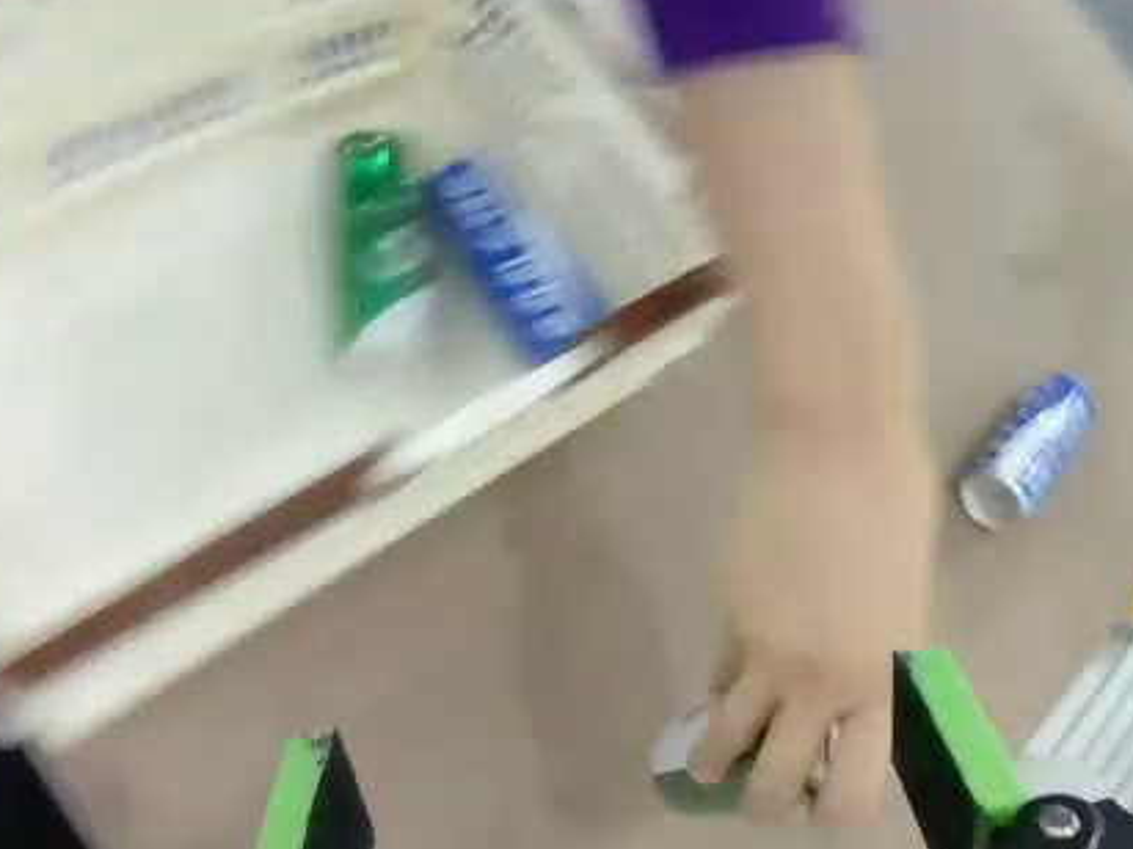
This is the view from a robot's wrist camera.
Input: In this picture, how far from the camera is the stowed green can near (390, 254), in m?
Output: Approximately 0.503 m.
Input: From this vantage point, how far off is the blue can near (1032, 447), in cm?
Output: Approximately 64.1 cm.
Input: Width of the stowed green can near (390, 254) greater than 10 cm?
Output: No.
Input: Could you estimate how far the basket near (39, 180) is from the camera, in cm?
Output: Approximately 43.9 cm.
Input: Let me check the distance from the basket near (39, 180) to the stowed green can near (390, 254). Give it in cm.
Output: Approximately 18.9 cm.
